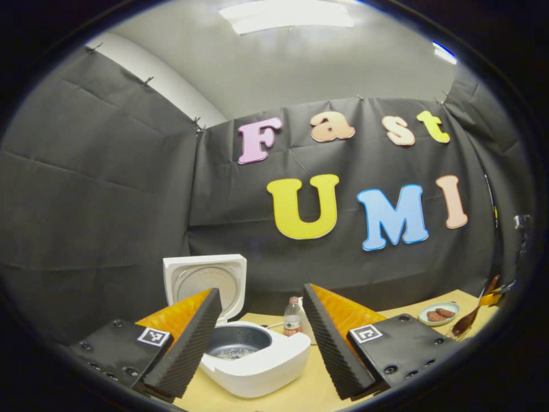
Estimate the camera's range to pixel 247,137. [mm] Number only.
1100
How far is pixel 135,320 from me, looking through this camera, in mm? Number only.
486
Can you estimate how far pixel 247,137 is from pixel 321,238, in mm? Number only.
831
What's the depth to pixel 321,238, in mm? Number only.
797
Depth estimate for pixel 342,169, please. [mm] Number only.
854
how far apart pixel 222,335 and pixel 351,83
[mm] Number only.
3168
